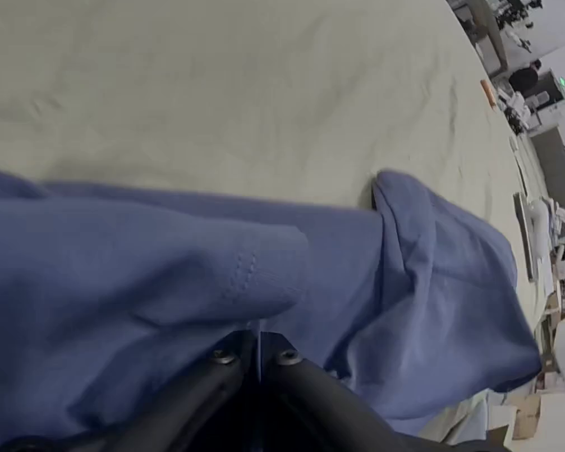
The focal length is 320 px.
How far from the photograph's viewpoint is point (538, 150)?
268.2cm

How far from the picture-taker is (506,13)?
9.065ft

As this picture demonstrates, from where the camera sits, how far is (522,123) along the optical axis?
1664 millimetres

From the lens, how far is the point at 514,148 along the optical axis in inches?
25.32

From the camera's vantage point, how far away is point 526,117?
1.665 meters

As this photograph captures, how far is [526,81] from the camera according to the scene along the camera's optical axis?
12.825 ft

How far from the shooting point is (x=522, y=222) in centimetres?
46.6

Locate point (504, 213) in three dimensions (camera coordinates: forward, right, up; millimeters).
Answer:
(401, 331, 12)

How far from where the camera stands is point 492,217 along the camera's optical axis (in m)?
0.350

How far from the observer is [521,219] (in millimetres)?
467
